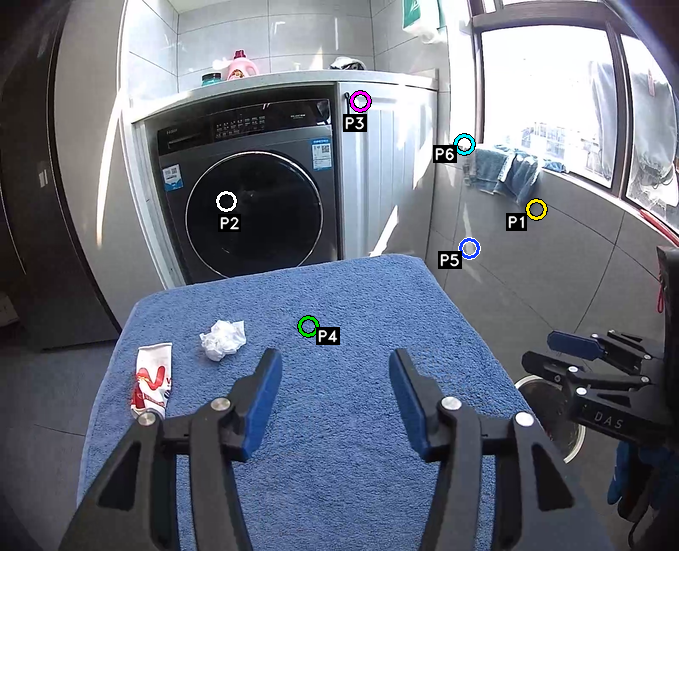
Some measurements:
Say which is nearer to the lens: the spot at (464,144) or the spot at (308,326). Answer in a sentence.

Of the spot at (464,144) and the spot at (308,326), the one in front from the camera's view is the spot at (308,326).

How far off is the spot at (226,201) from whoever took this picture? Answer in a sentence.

From the viewpoint of this photo, the spot at (226,201) is 771 millimetres away.

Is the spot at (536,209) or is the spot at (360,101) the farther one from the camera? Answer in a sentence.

Of the pair the spot at (536,209) and the spot at (360,101), the one farther out is the spot at (360,101).

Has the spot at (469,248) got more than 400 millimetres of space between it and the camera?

yes

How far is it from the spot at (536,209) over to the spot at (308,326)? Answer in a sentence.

The real-world distance between the spot at (536,209) and the spot at (308,326) is approximately 663 millimetres.

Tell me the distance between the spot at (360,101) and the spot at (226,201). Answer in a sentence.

The vector from the spot at (360,101) to the spot at (226,201) has a length of 569 millimetres.

